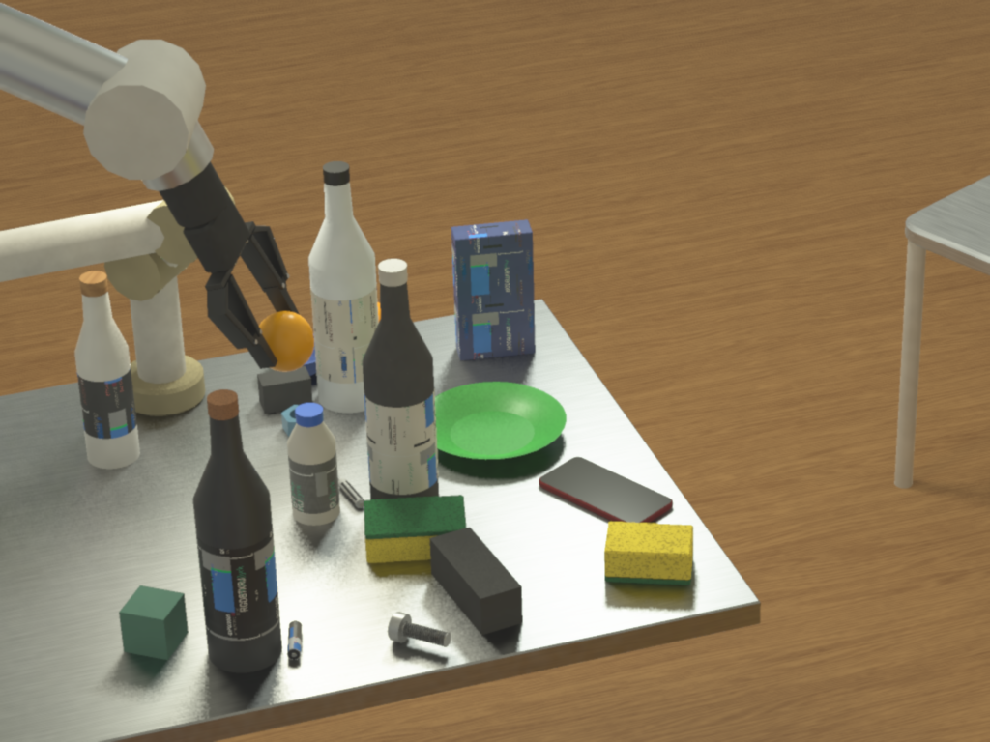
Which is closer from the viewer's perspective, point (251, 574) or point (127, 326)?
point (251, 574)

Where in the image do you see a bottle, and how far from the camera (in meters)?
(236,549), 2.634 meters

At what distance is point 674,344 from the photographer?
462.5 cm

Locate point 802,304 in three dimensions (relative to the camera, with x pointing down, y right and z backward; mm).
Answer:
(-117, 543, -4735)

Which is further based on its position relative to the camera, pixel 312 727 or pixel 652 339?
pixel 652 339

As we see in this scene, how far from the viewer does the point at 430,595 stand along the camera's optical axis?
9.243 ft

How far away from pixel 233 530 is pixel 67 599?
297mm

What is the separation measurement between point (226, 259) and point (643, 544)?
541 mm

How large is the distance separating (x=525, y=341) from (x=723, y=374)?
1.335 meters

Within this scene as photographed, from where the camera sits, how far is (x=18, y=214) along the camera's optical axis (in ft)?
16.828

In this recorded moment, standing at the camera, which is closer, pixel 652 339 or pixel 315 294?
pixel 315 294

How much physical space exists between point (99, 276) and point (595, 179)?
233.3cm

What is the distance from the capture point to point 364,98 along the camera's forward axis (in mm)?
5555

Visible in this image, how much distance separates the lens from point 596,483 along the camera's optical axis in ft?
9.784

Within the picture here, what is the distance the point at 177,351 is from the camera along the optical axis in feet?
10.302

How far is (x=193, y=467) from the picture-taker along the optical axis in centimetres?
305.1

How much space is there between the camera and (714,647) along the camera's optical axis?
151.90 inches

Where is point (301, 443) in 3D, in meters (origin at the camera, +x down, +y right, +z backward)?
(0.079, -0.209, -2.895)
